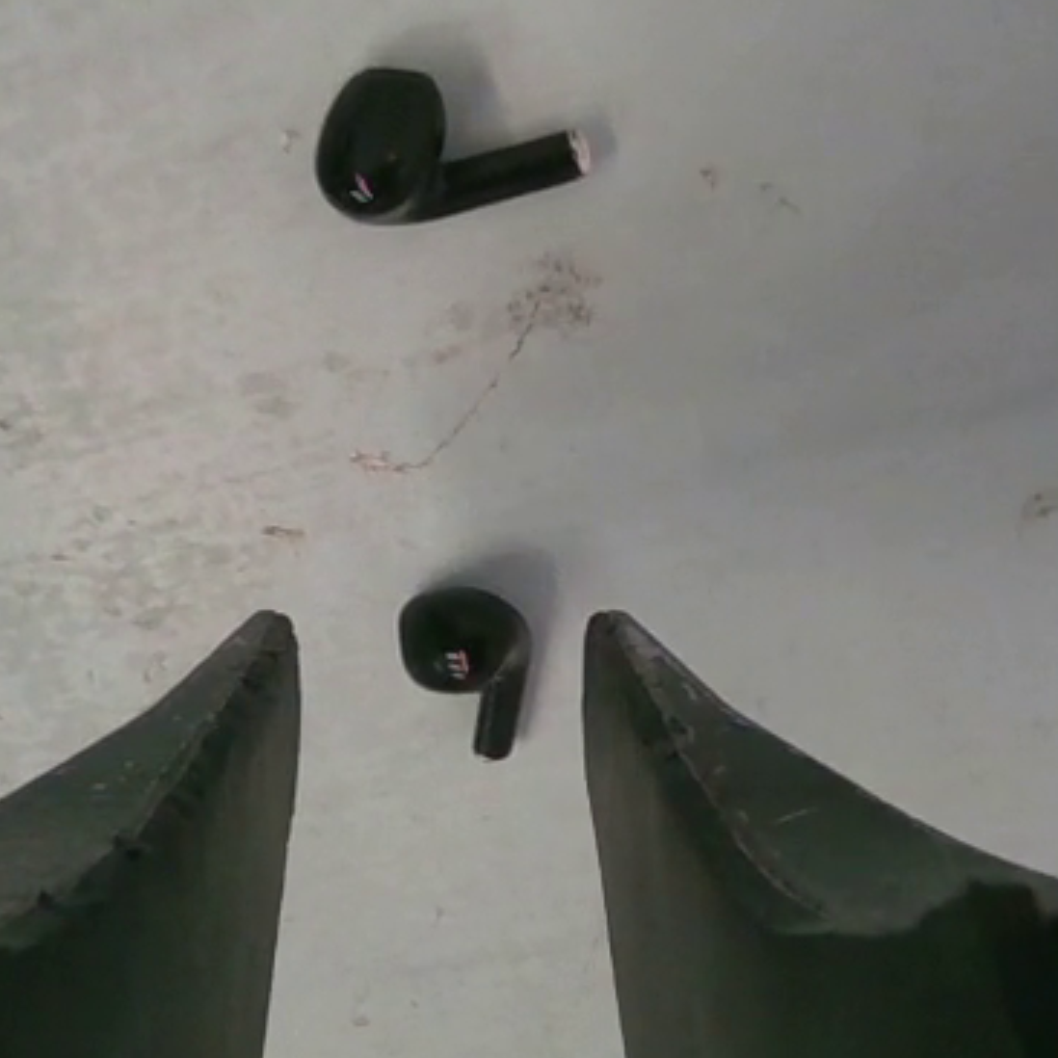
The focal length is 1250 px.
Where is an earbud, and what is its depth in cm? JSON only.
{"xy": [461, 625], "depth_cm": 17.4}
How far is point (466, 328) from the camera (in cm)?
16.2
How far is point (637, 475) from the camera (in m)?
0.169
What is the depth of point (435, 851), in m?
0.204
